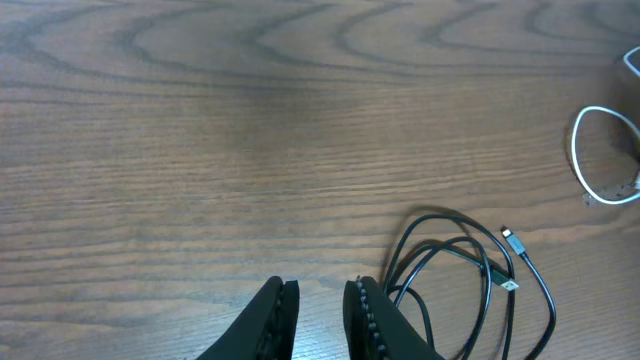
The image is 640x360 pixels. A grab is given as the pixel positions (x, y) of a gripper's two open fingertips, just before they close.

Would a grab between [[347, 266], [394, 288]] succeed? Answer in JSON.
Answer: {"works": false, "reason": "finger_hits_object"}

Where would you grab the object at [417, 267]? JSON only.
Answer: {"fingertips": [[388, 263], [420, 274]]}

